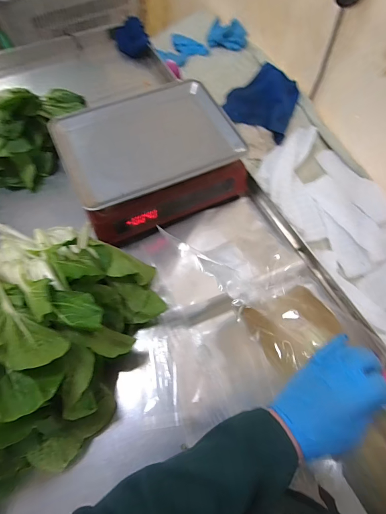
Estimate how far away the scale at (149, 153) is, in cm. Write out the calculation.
Opposite edges: (74, 189), (235, 125)
True size ~ 35.9 cm
Size in pixels = sqrt((235 - 74)**2 + (189 - 125)**2) = 173 px
Focal length ~ 310 px
Distance from the camera = focal length * true size / size in pixels = 310 * 35.9 / 173 = 64.3 cm
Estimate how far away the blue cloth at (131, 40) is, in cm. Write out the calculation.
Opposite edges: (127, 17), (145, 57)
True size ~ 12.8 cm
Size in pixels = sqrt((145 - 127)**2 + (57 - 17)**2) = 44 px
Distance from the camera = focal length * true size / size in pixels = 310 * 12.8 / 44 = 90.2 cm
